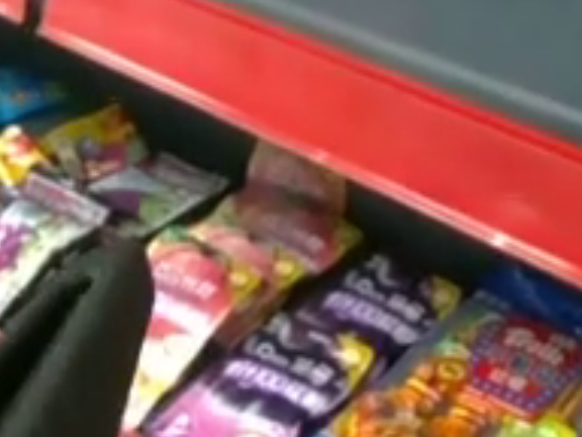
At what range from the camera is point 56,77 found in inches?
46.63

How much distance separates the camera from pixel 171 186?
1.00m

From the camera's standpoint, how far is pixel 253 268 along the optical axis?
2.798 feet

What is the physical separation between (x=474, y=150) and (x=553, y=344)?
1.478 feet

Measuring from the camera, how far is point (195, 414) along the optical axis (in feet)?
2.50

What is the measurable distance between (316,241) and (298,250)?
2.2 cm

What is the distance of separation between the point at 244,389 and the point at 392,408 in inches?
4.80

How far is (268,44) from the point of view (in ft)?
1.21

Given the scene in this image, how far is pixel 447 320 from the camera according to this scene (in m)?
0.77

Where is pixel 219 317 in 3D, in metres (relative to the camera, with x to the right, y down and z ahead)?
(-0.051, 0.079, 0.814)

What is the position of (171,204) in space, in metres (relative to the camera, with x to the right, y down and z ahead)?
(-0.105, -0.011, 0.980)

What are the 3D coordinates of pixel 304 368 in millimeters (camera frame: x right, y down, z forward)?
(14, 117, 781)

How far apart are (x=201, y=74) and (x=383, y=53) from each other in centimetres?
8.3

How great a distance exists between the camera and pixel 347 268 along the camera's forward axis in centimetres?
89.4

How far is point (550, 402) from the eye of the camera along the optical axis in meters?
0.69

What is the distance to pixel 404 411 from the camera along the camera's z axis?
27.82 inches
